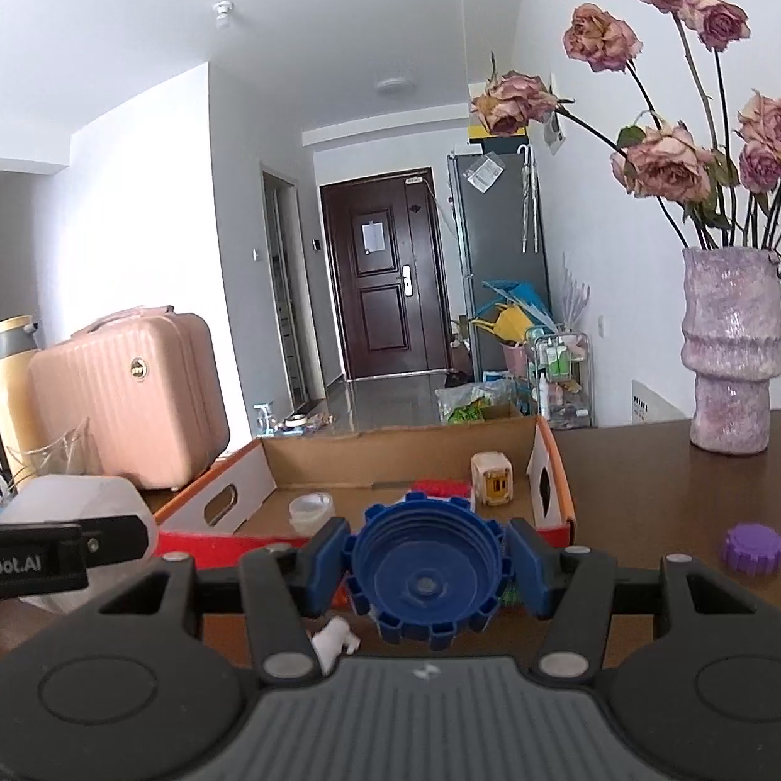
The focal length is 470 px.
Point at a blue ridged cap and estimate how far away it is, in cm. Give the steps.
Position in the image: (427, 555)
Opposite edges: (360, 592), (502, 548)
Span in pixels = sqrt((502 - 360)^2 + (592 - 548)^2) = 149 px
True span: about 4.2 cm
Distance = focal length * true span / span in pixels = 470 * 4.2 / 149 = 13.2 cm
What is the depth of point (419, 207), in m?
4.43
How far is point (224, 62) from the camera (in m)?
2.21
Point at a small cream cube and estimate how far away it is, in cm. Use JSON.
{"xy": [493, 479], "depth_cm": 44.2}
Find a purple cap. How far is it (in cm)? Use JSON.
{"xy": [752, 547], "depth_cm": 28.2}
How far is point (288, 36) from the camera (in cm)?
210.2
